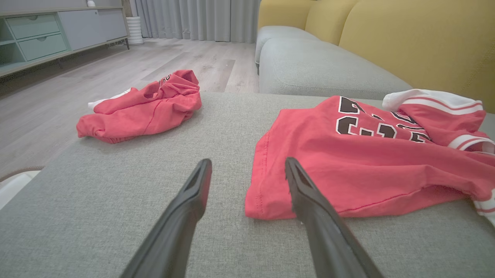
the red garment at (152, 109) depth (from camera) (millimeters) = 285
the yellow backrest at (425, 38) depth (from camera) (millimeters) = 716
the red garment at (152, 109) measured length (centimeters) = 20.3
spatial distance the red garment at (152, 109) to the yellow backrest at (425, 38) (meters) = 1.036
